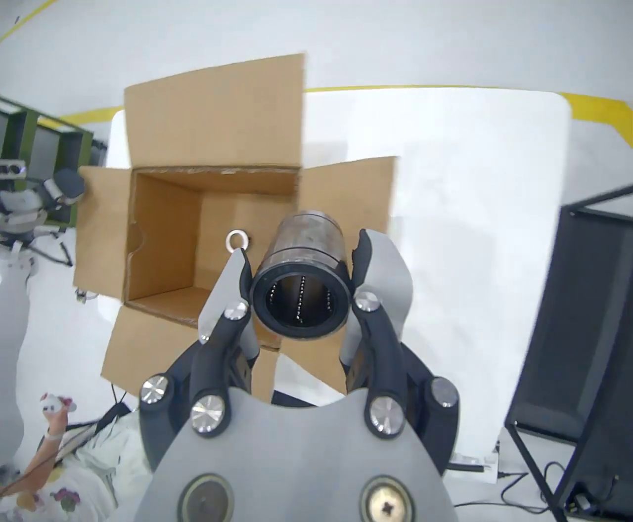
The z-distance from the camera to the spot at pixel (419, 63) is 36.4 in.
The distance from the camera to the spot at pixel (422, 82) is 36.4 in.
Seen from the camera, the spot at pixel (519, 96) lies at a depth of 13.1 in.
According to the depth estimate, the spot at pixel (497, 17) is 32.3 in from the camera.
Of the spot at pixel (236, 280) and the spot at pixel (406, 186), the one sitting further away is the spot at pixel (406, 186).
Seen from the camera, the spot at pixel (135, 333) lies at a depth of 14.3 in.
